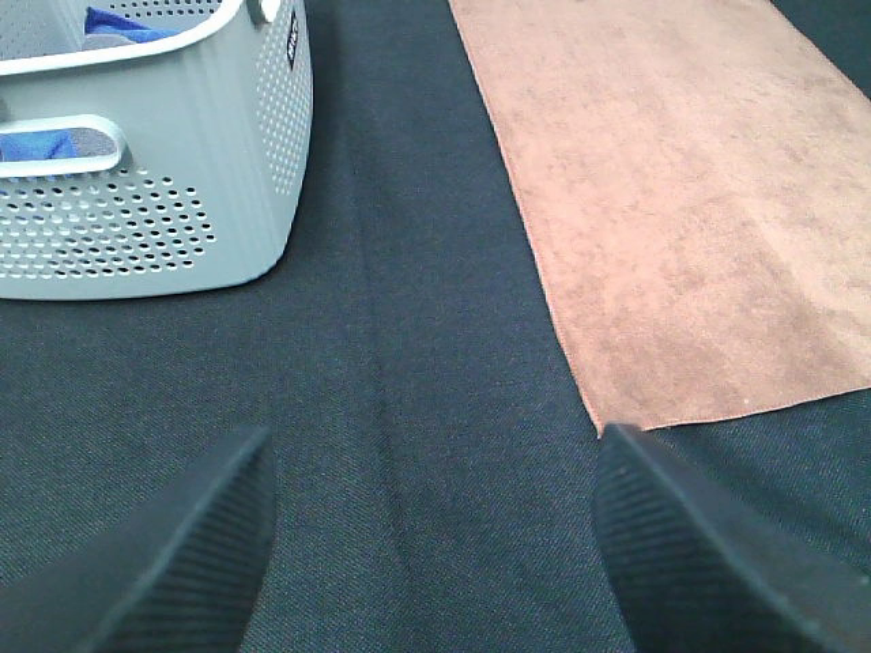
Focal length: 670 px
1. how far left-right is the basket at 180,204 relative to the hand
14.5cm to the left
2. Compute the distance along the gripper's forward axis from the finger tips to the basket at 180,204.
About 29.2cm
